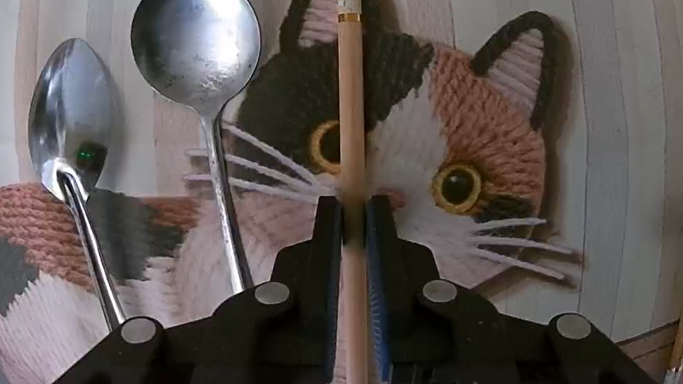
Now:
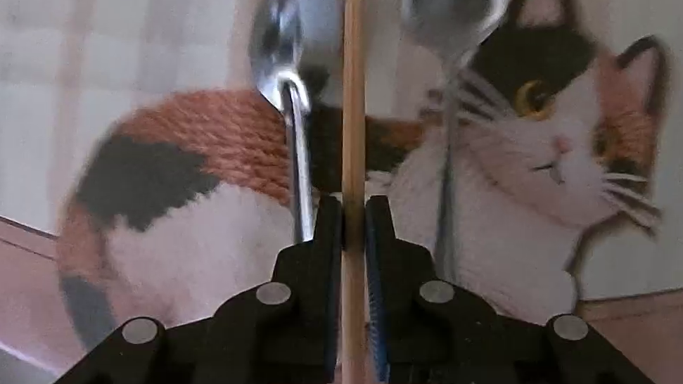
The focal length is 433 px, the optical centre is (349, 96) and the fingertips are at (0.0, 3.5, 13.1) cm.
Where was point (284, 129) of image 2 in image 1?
[71, 218]
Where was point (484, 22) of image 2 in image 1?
[240, 60]
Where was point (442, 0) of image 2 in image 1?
[181, 44]
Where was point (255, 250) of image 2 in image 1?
[81, 332]
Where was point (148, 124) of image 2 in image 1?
out of view
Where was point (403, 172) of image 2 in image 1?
[185, 255]
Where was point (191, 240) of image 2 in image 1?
[37, 322]
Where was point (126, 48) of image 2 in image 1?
out of view
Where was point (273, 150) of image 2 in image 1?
[67, 240]
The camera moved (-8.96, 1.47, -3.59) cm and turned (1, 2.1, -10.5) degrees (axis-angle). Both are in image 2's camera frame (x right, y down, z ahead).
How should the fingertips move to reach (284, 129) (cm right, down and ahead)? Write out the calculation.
Same point in image 1: (71, 218)
Lens distortion: too large to triangulate
Depth ≈ 16.2 cm
Right of the camera = (x - centre x) × depth / focal length = (284 - 349) × 16.2 / 433 = -2.4 cm
Down from the camera = (y - centre y) × depth / focal length = (129 - 96) × 16.2 / 433 = 1.2 cm
Offset = (right, down, depth) - fingertips = (-2.4, 1.2, 16.2) - (0.0, 3.5, 13.1) = (-2.4, -2.3, 3.1) cm
Would the fingertips close on that exact spot? no
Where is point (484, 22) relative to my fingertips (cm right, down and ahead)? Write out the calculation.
Same point in image 1: (240, 60)
Lens distortion: small
With the camera's turn undone = (240, 60) rotated by (-1, -2.1, 10.5) degrees = (231, 46)
Shift in x = 231 - 484 = -253 px
Pixels from centre = 231 - 349 = -118 px
Depth = (focal length × move right - pixels from centre × move ahead) / shift = (433 × (-8.96) - (-118) × (-3.59)) / (-253) = (-3879.68 - 423.62) / (-253) = -4303.3 / (-253) = 17.0 cm
Right of the camera ≈ 5.6 cm
Down from the camera ≈ -3.0 cm
Offset = (right, down, depth) - fingertips = (5.6, -3.0, 17.0) - (0.0, 3.5, 13.1) = (5.6, -6.5, 3.9) cm
Would the fingertips close on that exact spot? no
